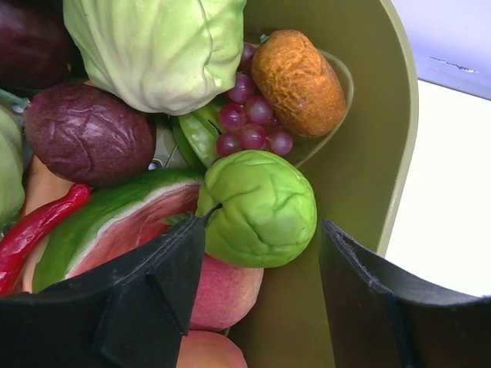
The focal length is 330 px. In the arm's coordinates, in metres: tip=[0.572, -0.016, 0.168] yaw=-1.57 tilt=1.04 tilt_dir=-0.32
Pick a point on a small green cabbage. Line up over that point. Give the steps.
Small green cabbage: at (263, 208)
Going straight down, the gripper lands at: (248, 223)
Gap right in the picture ≈ 0.007 m
Gap up in the picture ≈ 0.008 m
Picture right, in the arm's axes = (cos(yaw), sin(yaw)) = (cos(-1.57), sin(-1.57)) = (0.001, -1.000)
Picture up, in the arm's axes = (-sin(yaw), cos(yaw)) = (1.000, 0.001)
Move = gap right * picture right + gap up * picture up = 0.007 * (0.001, -1.000) + 0.008 * (1.000, 0.001) = (0.008, -0.007) m
Target = tip + move = (0.572, -0.016) + (0.008, -0.007) = (0.580, -0.023) m
Length of the move = sqrt(0.008^2 + (-0.007)^2) = 0.011 m
Lined up before moving (within 0.02 m)? 0.011 < 0.02, so yes
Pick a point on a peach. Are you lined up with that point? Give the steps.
Peach: at (227, 291)
Going straight down, the gripper lands at: (248, 223)
Gap right in the picture ≈ 0.004 m
Gap up in the picture ≈ -0.041 m
Picture right, in the arm's axes = (cos(yaw), sin(yaw)) = (cos(-1.57), sin(-1.57)) = (0.001, -1.000)
Picture up, in the arm's axes = (-sin(yaw), cos(yaw)) = (1.000, 0.001)
Move = gap right * picture right + gap up * picture up = 0.004 * (0.001, -1.000) + (-0.041) * (1.000, 0.001) = (-0.041, -0.004) m
Target = tip + move = (0.572, -0.016) + (-0.041, -0.004) = (0.531, -0.020) m
Length of the move = sqrt((-0.041)^2 + (-0.004)^2) = 0.041 m
Lined up (within 0.02 m)? 0.041 >= 0.02, so no
